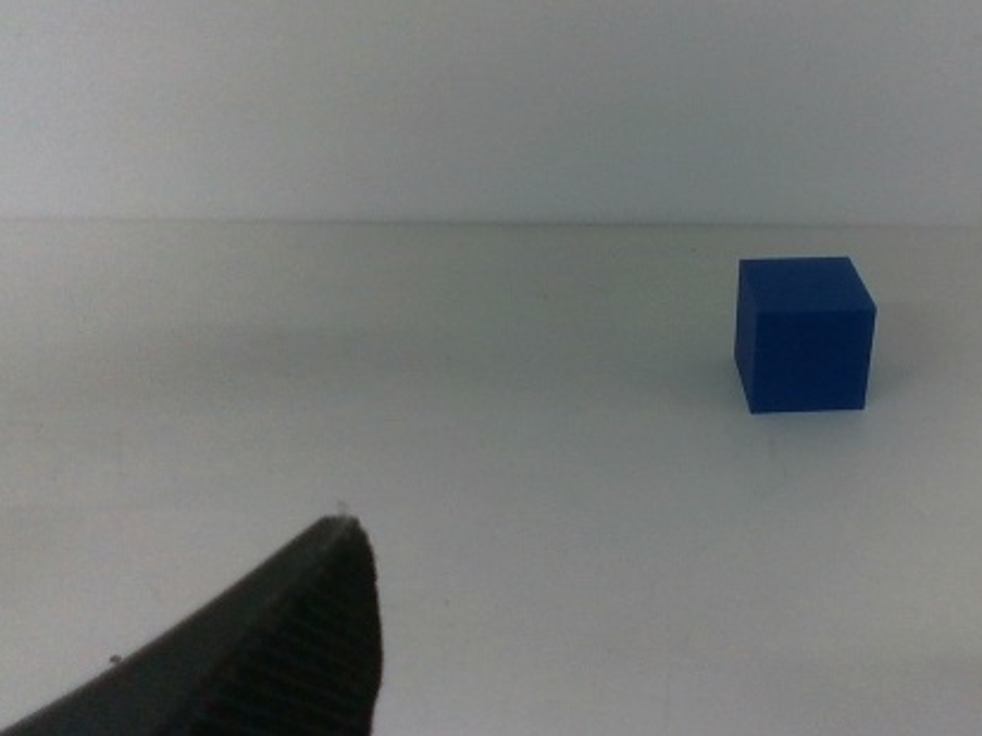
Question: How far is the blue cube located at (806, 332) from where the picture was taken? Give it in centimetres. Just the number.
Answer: 45.2

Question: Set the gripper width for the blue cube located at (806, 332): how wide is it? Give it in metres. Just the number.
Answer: 0.058

